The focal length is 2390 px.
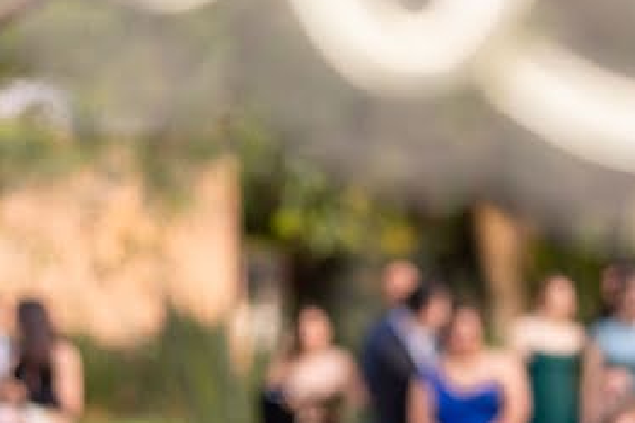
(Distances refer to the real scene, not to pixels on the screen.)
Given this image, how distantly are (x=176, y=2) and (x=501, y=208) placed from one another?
12806 millimetres

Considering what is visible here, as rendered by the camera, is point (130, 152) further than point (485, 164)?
No

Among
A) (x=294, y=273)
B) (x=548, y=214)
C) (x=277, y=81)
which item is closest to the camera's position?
(x=277, y=81)

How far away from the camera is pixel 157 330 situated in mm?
19519

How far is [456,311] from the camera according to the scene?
1528 cm

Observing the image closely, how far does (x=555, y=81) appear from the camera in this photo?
12.6m

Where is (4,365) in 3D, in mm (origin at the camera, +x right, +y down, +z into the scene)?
(-1815, 895, 13826)

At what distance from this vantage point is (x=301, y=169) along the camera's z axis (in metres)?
16.7

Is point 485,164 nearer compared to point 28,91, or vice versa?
point 28,91

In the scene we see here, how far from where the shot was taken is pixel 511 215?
79.7 ft

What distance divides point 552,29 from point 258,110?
150 inches

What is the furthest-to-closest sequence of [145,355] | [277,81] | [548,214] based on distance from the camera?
1. [548,214]
2. [145,355]
3. [277,81]

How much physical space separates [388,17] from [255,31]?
16.0ft

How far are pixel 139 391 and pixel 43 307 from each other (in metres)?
10.5

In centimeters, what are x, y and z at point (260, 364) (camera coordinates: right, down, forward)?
(-47, 127, 1979)

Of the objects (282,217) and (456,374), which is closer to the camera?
(456,374)

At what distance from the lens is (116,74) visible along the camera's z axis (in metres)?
13.2

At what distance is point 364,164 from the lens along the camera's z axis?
61.2 ft

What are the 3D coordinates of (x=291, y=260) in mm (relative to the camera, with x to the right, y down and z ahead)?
(-379, 696, 34183)

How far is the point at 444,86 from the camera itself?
17.4 metres

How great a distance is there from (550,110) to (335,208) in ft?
21.4

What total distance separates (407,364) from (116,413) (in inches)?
798

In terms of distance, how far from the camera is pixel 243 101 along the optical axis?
15.0m
